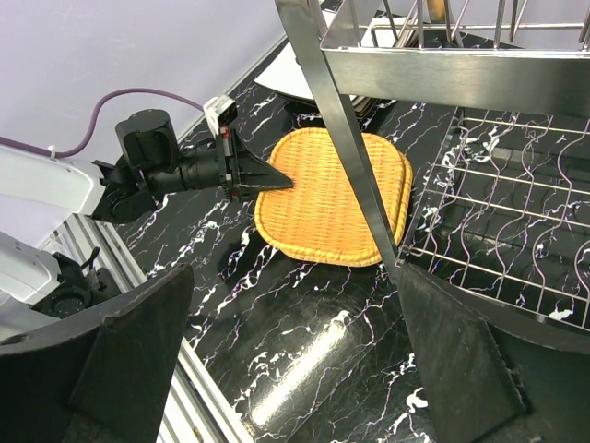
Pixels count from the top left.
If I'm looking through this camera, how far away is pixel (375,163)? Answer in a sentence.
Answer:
The depth of pixel (375,163) is 54.1 cm.
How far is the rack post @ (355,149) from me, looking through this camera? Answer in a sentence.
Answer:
The rack post @ (355,149) appears at a camera distance of 25.0 cm.
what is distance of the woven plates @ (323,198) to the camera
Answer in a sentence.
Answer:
The woven plates @ (323,198) has a depth from the camera of 55.5 cm.
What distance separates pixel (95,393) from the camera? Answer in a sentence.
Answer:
Pixel (95,393) lies at roughly 7.8 cm from the camera.
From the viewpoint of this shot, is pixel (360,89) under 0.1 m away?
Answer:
no
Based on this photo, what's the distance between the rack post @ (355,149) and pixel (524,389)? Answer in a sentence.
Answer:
The segment joining the rack post @ (355,149) and pixel (524,389) has a length of 20.1 cm.
